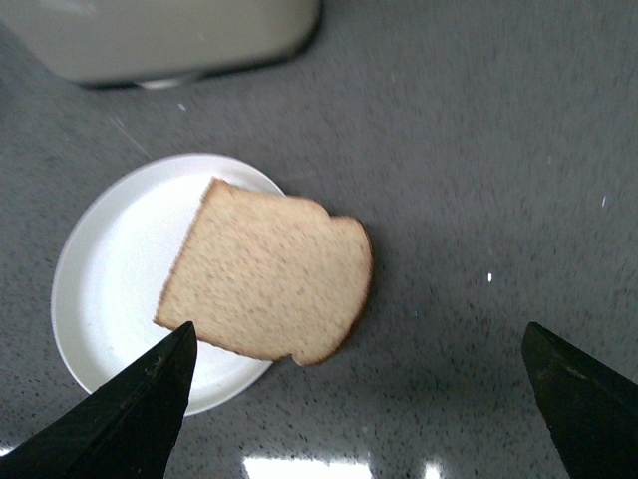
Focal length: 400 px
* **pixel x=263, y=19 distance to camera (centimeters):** 29.4
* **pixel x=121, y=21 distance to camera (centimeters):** 28.7
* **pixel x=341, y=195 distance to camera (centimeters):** 29.6
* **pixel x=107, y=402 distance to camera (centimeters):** 7.0
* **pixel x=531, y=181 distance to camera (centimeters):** 27.7
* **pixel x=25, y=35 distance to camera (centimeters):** 30.3
